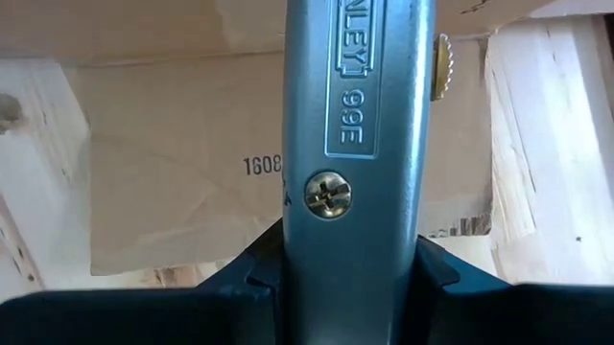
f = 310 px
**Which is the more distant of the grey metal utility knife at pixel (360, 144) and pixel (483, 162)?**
Pixel (483, 162).

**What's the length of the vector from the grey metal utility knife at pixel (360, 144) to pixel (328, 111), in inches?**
0.4 inches.

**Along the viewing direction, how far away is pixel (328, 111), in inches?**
2.6 inches.

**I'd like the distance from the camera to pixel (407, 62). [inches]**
2.5 inches.

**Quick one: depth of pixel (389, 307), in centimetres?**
6.8 centimetres.

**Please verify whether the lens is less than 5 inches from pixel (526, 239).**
Nope.

